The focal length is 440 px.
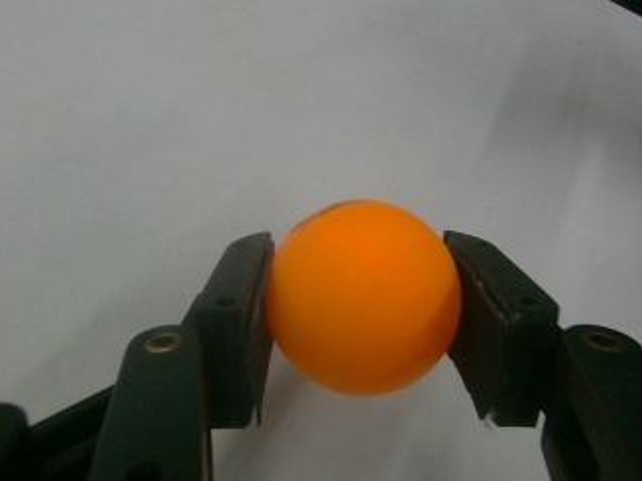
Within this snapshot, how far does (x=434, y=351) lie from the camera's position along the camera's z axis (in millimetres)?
73

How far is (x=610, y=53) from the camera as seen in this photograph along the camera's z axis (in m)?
0.286

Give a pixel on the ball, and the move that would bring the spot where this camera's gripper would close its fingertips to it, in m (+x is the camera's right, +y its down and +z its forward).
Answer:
(362, 299), offset (-0.002, 0.002, -0.045)

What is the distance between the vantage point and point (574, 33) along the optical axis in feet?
0.951

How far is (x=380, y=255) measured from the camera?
7.1cm

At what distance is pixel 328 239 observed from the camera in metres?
0.073

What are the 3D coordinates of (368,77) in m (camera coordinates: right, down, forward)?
(0.023, -0.081, 0.215)

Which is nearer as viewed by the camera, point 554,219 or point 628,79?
point 554,219

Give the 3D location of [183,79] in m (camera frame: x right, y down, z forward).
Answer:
(-0.059, -0.069, 0.186)

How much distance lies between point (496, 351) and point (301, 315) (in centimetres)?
3.1

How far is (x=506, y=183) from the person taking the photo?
19.6cm

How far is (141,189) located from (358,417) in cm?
10.5

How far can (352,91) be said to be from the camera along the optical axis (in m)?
0.206

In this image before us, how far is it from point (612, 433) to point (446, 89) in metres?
0.205

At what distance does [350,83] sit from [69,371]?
0.546 ft

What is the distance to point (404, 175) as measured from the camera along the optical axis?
7.26 inches

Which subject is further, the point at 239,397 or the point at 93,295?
the point at 93,295
